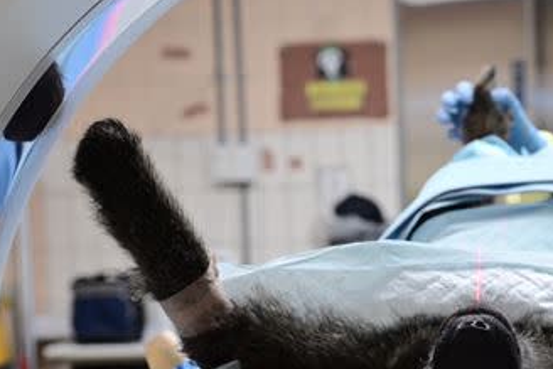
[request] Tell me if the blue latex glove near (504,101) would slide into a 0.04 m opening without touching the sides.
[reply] nope
